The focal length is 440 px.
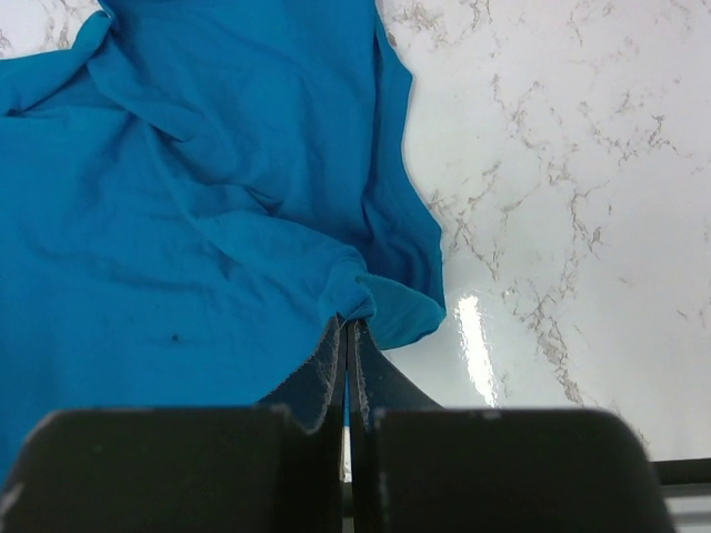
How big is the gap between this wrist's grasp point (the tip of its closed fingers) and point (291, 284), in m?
0.204

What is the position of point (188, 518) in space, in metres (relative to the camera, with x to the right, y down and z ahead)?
(-0.011, 0.017, 0.029)

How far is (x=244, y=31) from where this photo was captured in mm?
371

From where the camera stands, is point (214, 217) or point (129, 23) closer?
point (214, 217)

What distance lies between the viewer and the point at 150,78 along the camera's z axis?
1.251 feet

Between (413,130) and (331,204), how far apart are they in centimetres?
9.1

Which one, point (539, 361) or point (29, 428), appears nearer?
point (539, 361)

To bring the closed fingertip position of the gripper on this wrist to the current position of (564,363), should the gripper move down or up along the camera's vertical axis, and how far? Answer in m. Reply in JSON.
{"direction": "down", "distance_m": 0.053}

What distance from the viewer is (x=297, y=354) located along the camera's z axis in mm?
359

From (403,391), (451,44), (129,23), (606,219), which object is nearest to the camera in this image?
(403,391)

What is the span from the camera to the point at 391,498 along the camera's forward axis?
3.1 cm

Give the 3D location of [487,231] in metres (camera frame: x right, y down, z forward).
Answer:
(0.105, -0.028, 0.342)

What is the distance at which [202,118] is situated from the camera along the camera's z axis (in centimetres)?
37.5

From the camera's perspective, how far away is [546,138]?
33.7cm

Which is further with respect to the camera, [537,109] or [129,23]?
[129,23]

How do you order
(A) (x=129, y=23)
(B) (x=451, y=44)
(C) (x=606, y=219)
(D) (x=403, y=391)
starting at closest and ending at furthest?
(D) (x=403, y=391)
(C) (x=606, y=219)
(B) (x=451, y=44)
(A) (x=129, y=23)

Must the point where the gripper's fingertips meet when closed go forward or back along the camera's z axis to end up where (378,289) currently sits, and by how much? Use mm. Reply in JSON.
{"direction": "forward", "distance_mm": 24}

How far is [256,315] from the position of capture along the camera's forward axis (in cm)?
36.6

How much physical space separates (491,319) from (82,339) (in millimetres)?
363

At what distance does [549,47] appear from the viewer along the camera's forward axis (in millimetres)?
340

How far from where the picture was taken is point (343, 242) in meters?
0.347

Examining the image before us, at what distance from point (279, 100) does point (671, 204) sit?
1.038 feet

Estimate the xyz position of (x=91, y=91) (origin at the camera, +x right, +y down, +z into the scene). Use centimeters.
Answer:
(-24.1, -16.2, 39.5)

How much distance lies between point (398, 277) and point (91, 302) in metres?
0.280

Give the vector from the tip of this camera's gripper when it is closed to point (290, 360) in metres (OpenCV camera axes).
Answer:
(-0.050, 0.056, 0.211)

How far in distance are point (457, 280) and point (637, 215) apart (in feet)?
0.466

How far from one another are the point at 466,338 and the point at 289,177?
19.4 cm
